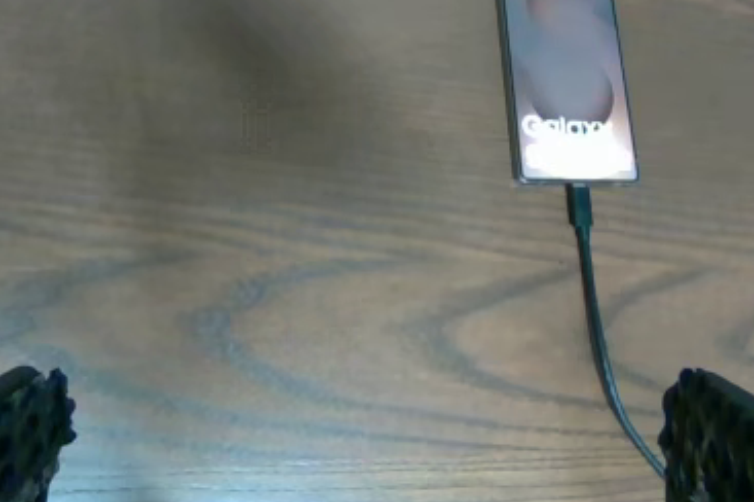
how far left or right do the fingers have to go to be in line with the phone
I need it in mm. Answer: 118 right
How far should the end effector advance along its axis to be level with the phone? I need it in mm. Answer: 318
